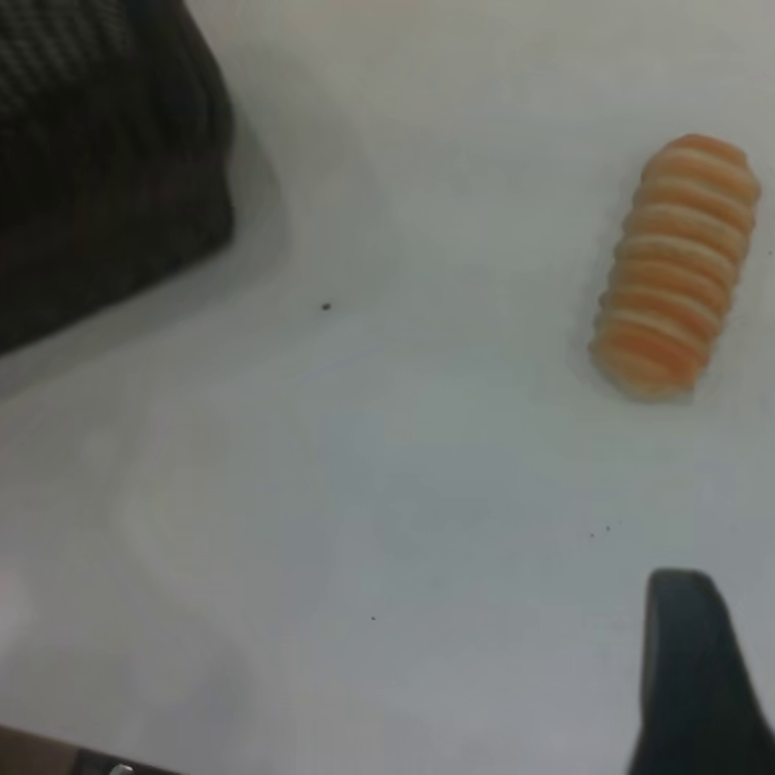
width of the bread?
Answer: 0.062m
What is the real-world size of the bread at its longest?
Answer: 0.147m
